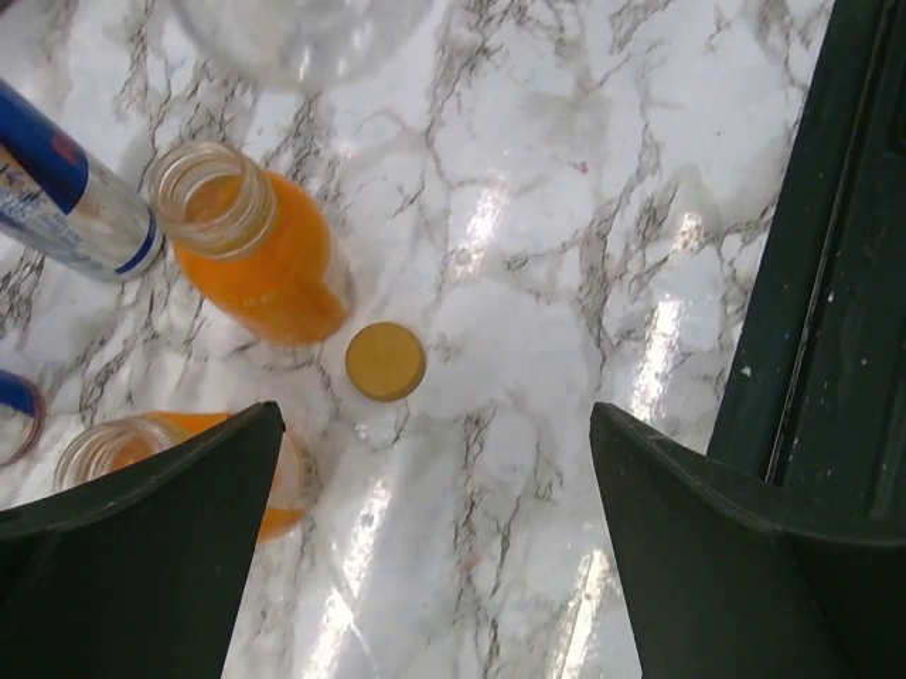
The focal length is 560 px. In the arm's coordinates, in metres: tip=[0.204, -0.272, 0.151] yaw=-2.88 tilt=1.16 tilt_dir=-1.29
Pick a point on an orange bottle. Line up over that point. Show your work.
Orange bottle: pixel (252, 241)
Going straight down, the gripper lands at: (456, 459)
Error right in the picture ≈ -0.069 m
Error up in the picture ≈ 0.069 m
Picture right, in the arm's axes = (cos(yaw), sin(yaw)) = (cos(-2.88), sin(-2.88)) = (-0.966, -0.259)
Picture up, in the arm's axes = (-sin(yaw), cos(yaw)) = (0.259, -0.966)
Move = error right * picture right + error up * picture up = -0.069 * (-0.966, -0.259) + 0.069 * (0.259, -0.966) = (0.085, -0.049) m
Target = tip + move = (0.204, -0.272) + (0.085, -0.049) = (0.289, -0.321) m
Length of the move = sqrt(0.085^2 + (-0.049)^2) = 0.098 m
Lined up before moving (within 0.02 m)? 0.098 >= 0.02, so no
